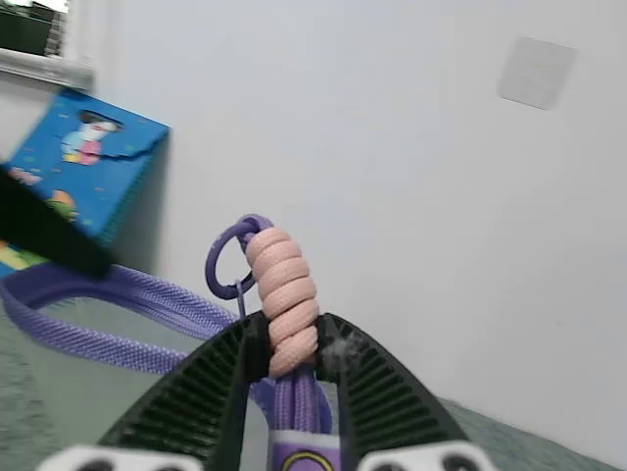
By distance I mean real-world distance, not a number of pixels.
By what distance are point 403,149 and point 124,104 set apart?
0.376 metres

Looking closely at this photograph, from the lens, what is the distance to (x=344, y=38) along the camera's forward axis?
1.577ft

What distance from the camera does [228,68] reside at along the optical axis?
532mm

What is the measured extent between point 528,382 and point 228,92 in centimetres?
47.4

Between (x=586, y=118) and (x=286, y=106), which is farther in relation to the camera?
(x=286, y=106)

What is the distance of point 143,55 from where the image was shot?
56.7 centimetres

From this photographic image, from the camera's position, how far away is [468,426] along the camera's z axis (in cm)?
46.9

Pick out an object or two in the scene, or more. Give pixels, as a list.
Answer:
- purple ring (226, 259)

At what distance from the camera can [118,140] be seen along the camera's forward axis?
566 mm

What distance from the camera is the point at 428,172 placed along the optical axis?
1.561ft

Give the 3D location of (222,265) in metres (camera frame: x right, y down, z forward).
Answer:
(-0.134, 0.039, 0.588)

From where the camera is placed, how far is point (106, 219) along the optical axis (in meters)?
0.533

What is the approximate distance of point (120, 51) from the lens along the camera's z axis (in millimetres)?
578

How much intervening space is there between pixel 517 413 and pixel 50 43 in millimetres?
748

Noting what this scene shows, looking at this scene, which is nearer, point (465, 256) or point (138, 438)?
point (138, 438)

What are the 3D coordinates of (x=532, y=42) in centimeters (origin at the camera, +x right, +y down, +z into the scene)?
(20.1, -18.5, 42.5)

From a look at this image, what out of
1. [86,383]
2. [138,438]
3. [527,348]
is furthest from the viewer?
[527,348]

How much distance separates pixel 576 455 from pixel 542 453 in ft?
0.132
